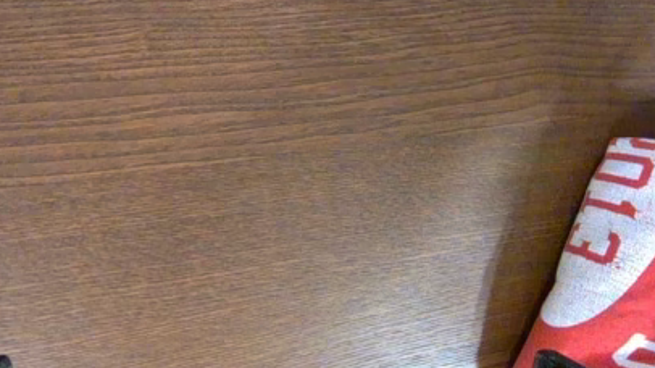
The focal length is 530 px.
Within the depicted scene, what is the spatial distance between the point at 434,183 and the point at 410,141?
0.084 feet

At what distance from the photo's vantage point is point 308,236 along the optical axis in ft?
0.842

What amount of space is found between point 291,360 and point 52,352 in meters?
0.114

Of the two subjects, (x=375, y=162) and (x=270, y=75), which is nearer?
(x=270, y=75)

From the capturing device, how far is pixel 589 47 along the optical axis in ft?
0.948

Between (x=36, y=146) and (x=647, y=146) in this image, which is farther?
(x=647, y=146)

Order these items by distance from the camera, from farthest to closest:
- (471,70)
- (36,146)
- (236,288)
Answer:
(471,70) → (236,288) → (36,146)

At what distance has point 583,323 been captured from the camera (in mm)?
280

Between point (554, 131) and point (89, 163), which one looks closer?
point (89, 163)

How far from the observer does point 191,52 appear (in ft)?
0.755

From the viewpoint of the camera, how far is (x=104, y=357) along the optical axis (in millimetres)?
235

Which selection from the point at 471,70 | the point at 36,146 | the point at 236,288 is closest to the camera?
the point at 36,146

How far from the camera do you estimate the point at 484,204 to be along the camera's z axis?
28.3cm

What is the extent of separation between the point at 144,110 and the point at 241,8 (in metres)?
0.063

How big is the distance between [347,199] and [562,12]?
14.8 centimetres

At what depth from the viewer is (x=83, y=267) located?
0.227 metres

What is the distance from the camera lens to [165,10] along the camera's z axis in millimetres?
225

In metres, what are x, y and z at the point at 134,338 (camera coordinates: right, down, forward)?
(-0.091, 0.073, 0.238)

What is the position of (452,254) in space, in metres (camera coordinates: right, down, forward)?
(0.065, 0.037, 0.281)

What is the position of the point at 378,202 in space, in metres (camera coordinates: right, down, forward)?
(0.025, 0.009, 0.265)

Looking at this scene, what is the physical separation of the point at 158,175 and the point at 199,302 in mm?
64

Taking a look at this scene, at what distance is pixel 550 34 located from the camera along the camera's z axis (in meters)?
0.281

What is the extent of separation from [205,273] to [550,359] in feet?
0.592
